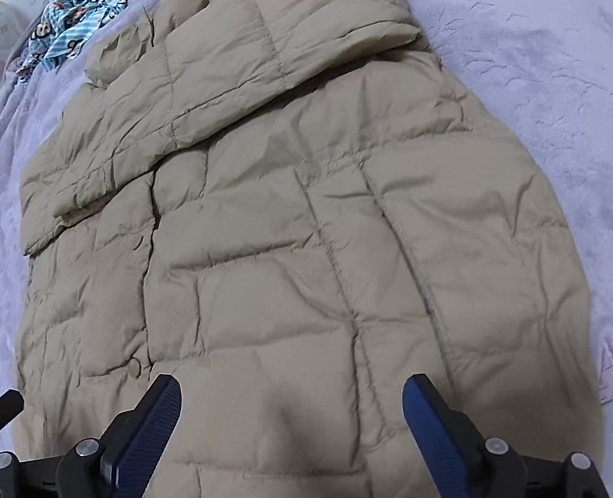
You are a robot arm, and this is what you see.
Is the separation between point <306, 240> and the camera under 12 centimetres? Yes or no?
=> No.
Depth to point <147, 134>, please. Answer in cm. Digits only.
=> 24.8
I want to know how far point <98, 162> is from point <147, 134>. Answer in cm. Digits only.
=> 7.7
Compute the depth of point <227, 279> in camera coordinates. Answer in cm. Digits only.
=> 19.3
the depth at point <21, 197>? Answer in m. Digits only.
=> 0.353
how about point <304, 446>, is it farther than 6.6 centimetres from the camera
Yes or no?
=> Yes.
